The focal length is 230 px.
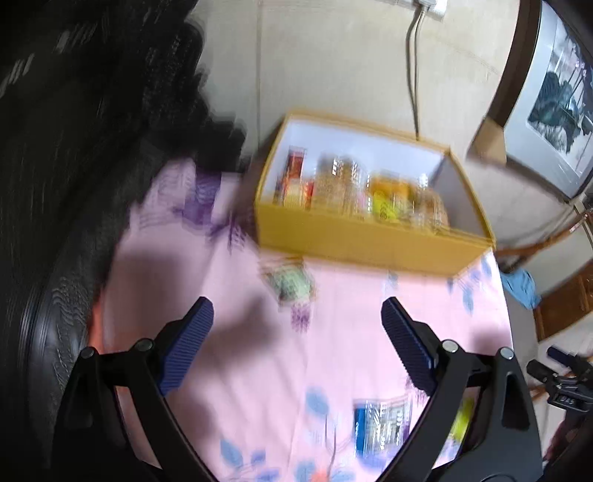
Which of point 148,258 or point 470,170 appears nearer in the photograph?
point 148,258

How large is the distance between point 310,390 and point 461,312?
10.66 inches

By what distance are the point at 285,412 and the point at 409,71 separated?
54.6 cm

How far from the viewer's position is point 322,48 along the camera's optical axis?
28.0 centimetres

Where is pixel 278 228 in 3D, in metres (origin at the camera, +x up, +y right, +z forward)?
(0.009, -0.021, 0.269)

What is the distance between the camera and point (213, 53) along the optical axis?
28.5 cm

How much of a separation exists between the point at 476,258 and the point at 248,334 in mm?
331

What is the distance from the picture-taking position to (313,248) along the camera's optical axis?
0.950 ft

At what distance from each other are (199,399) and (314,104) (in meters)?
0.494

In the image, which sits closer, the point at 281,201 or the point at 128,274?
the point at 281,201

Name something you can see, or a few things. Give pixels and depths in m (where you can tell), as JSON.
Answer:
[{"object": "small green packet", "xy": [291, 280], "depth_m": 0.281}, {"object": "yellow box", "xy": [352, 237], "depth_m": 0.258}, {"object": "hanging cable", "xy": [411, 74]}, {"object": "pink flowered cloth", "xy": [259, 371], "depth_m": 0.235}, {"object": "blue-labelled packet", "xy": [382, 426]}]

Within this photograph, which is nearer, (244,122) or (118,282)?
(118,282)

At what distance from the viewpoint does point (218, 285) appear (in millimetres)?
294

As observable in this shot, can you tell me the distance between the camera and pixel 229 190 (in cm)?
40.1

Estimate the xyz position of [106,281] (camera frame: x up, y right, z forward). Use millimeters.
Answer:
(-69, -287, 253)

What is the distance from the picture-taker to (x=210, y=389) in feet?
0.700

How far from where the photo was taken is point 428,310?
0.952 feet

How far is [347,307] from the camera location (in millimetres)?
291
